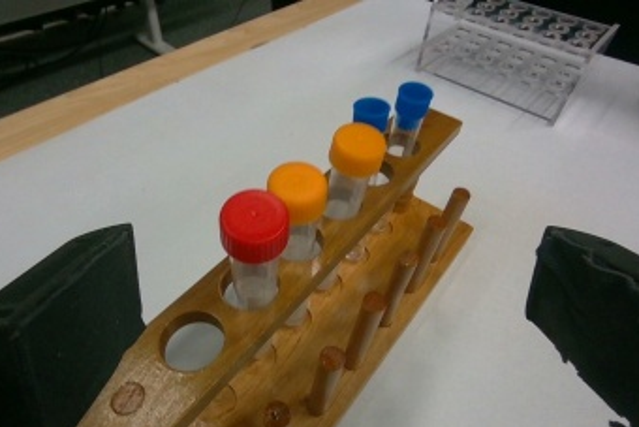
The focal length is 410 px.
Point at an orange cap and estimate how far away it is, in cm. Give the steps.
Position in the image: (296, 179)
Opposite edges: (284, 165), (318, 216)
Span in pixels = √((318 - 284)² + (216 - 165)²) = 61 px
Actual span ≈ 2.1 cm
Depth = focal length × actual span / span in pixels = 410 × 2.1 / 61 = 14.1 cm
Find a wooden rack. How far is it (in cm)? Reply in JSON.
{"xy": [164, 409], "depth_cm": 12.7}
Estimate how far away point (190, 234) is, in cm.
28.7
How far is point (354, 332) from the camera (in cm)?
18.5
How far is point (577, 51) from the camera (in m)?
0.351
